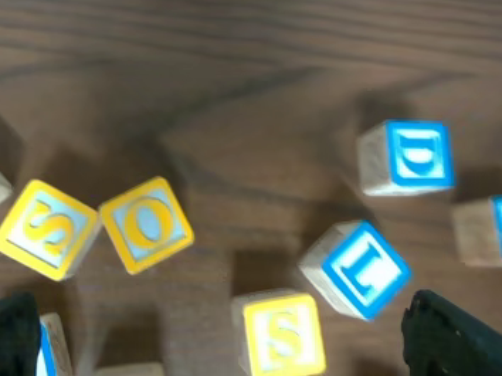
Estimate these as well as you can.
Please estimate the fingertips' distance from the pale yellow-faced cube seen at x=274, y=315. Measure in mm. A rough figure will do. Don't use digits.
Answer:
Ninety-six millimetres.
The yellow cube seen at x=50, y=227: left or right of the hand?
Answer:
Left.
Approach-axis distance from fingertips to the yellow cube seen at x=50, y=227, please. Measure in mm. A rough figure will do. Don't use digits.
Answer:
Seventy-six millimetres.
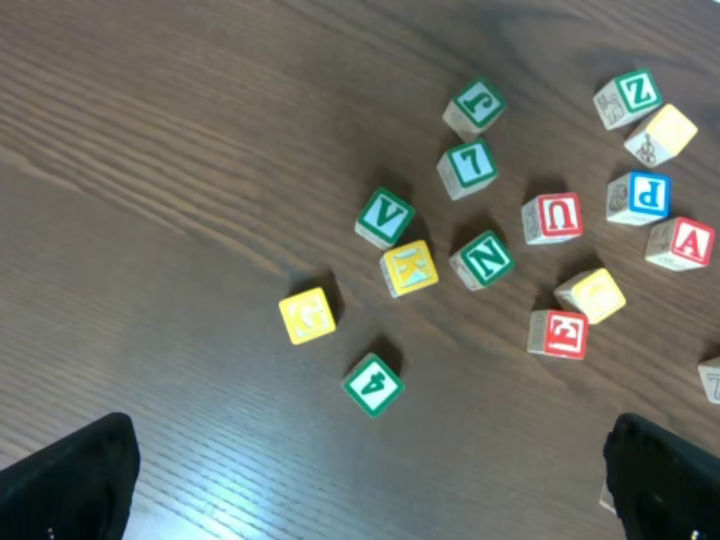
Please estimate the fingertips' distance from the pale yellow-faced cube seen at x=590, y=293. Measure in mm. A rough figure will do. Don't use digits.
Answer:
Two hundred eighty-five millimetres.
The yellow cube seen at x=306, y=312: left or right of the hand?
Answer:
Left.
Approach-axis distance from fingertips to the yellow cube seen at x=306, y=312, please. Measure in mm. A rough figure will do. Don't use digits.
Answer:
Two hundred three millimetres.
